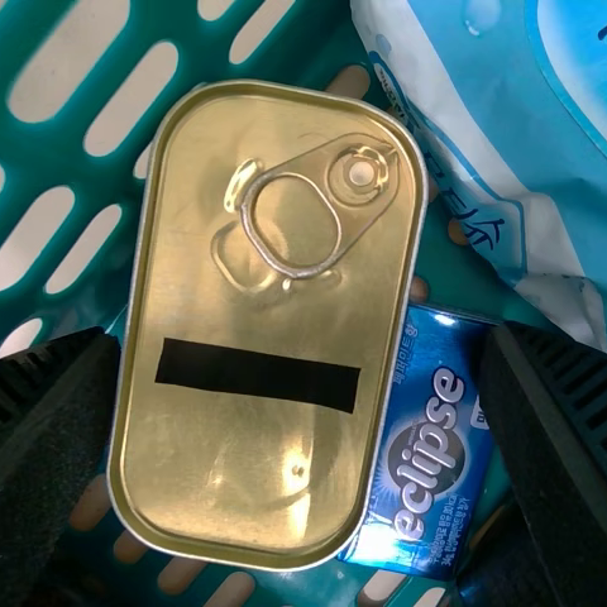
Planning a pinch grasp: is the gold tin narrower than the 10 centimeters finger gap? yes
